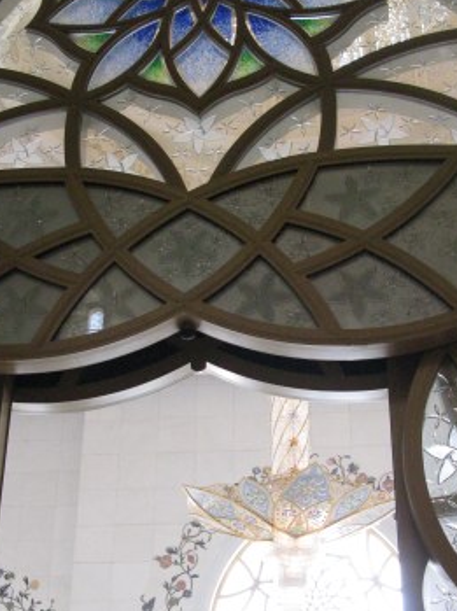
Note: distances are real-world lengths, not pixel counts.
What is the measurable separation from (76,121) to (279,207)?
79 cm

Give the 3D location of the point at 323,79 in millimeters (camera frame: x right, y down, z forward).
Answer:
(303, -725, 3817)

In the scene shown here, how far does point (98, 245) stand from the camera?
3565mm

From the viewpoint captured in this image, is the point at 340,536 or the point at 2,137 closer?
the point at 2,137

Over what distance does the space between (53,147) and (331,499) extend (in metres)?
5.07

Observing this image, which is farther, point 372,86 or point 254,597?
point 254,597

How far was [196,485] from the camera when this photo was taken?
8.62 metres

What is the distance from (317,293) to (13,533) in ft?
19.0

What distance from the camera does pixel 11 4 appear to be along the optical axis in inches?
167

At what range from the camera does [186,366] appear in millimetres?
3662

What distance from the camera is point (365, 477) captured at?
8545 millimetres

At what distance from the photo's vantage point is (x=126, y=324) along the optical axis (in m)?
3.37

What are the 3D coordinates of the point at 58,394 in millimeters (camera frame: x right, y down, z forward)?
(-511, 269, 3578)

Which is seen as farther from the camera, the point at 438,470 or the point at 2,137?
the point at 2,137

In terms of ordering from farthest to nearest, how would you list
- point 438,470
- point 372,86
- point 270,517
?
point 270,517 → point 372,86 → point 438,470

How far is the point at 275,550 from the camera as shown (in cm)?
834

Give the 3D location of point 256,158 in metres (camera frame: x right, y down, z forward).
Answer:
(0.09, -0.46, 3.72)

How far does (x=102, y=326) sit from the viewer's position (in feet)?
11.1

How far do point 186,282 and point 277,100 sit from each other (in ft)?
2.55

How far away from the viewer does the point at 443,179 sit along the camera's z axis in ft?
11.5

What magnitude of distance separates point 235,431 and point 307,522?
0.99 meters

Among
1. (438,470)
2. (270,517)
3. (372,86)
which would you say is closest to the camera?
(438,470)

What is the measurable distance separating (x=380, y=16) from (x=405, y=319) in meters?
1.21
